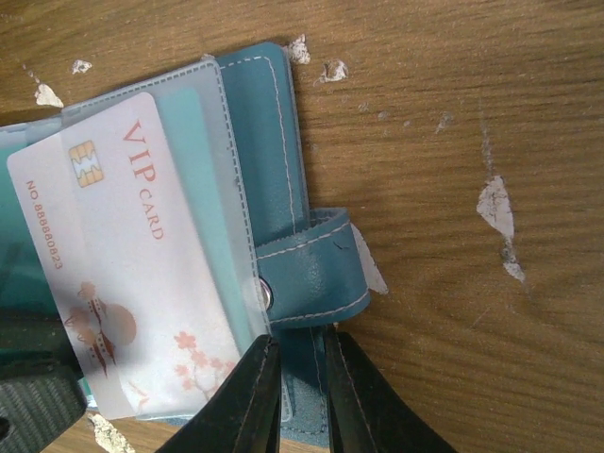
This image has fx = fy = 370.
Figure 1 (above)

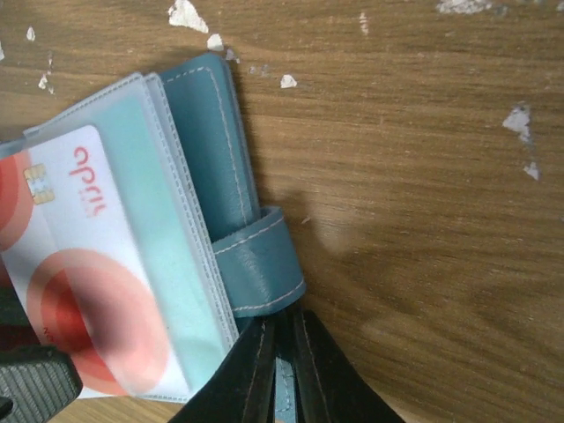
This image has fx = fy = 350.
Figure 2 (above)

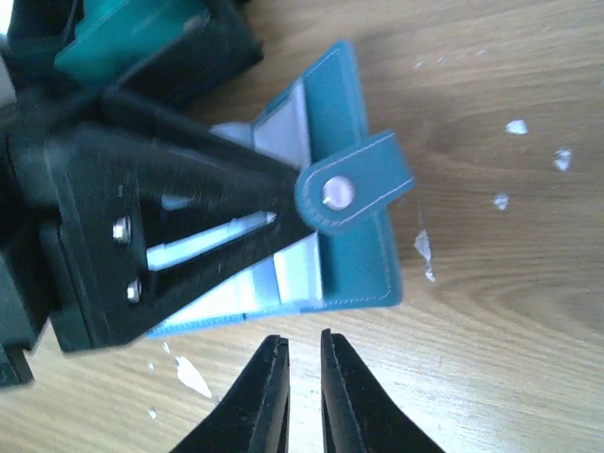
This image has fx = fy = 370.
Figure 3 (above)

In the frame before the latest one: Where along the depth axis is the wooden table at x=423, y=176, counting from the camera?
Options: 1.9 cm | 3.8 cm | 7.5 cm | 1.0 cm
7.5 cm
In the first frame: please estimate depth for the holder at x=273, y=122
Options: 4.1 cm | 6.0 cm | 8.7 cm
8.7 cm
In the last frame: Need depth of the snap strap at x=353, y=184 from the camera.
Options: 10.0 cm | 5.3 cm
10.0 cm
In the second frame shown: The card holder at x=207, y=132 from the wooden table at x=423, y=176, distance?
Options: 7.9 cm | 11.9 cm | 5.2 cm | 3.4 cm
5.2 cm
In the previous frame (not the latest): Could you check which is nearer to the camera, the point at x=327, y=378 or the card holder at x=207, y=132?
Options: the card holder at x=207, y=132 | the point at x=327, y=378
the point at x=327, y=378
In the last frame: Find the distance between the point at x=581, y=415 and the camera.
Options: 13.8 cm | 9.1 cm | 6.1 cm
13.8 cm
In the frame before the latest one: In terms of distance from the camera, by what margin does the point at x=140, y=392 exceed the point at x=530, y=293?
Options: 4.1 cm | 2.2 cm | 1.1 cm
4.1 cm
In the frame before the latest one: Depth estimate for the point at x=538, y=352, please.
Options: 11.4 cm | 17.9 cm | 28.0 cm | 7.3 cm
7.3 cm
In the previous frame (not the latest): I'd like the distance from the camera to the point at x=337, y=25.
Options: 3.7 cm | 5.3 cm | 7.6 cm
7.6 cm
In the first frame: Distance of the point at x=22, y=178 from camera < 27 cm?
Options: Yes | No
Yes
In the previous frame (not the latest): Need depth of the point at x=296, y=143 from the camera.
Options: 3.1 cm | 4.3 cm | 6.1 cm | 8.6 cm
8.6 cm
